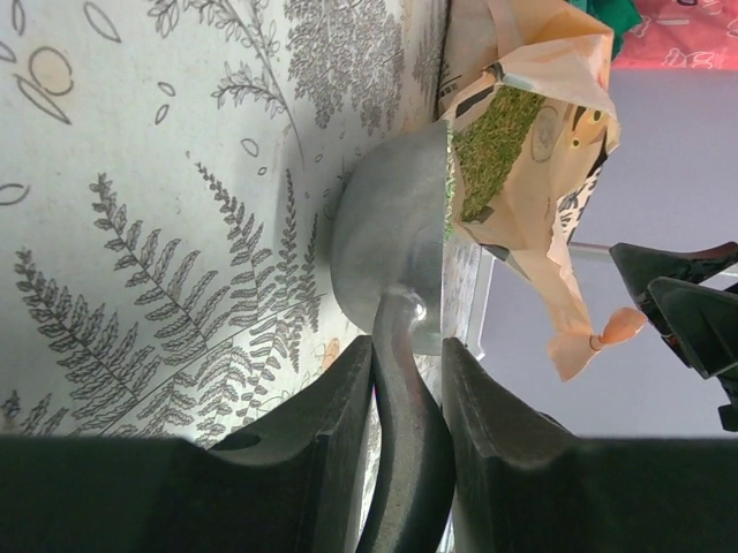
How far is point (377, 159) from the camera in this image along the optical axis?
0.17 m

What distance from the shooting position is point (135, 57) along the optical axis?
100mm

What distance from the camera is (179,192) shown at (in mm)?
118

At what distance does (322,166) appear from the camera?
0.18 meters

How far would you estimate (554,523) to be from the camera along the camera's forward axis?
0.04 m

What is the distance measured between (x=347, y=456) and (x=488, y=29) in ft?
1.02

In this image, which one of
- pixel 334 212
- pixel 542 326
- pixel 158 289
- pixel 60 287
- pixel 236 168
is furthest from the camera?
pixel 542 326

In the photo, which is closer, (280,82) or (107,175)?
(107,175)

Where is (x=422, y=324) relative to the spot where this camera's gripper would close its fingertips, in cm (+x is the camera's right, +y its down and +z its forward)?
(0.5, -0.5, 0.6)

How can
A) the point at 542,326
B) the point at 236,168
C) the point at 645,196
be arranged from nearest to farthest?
the point at 236,168
the point at 645,196
the point at 542,326

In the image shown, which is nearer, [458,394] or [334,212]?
[458,394]

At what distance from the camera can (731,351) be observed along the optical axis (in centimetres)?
33.1

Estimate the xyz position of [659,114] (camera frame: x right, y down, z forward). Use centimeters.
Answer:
(45.9, -25.7, 74.1)

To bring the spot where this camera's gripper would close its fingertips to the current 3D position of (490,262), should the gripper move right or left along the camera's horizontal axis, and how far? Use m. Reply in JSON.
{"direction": "right", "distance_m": 0.176}

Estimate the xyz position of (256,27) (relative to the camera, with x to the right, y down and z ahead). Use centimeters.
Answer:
(-2.9, -6.6, 13.4)

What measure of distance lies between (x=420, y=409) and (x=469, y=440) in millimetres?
38

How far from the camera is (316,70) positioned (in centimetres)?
17.0

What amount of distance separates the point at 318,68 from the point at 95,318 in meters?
0.11

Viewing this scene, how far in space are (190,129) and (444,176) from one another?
0.08 metres

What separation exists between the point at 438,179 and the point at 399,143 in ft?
0.09

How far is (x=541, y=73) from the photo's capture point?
23.2 centimetres

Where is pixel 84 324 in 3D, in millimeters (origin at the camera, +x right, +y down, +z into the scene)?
(-54, 9, 100)

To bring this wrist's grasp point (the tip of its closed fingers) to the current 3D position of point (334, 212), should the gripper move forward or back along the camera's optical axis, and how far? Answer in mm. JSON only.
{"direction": "forward", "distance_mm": 54}

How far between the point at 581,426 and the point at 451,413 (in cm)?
83.4

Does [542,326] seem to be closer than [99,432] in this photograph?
No

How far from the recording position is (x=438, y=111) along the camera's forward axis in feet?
1.09

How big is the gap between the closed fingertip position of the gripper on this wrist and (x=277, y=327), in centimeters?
5.0
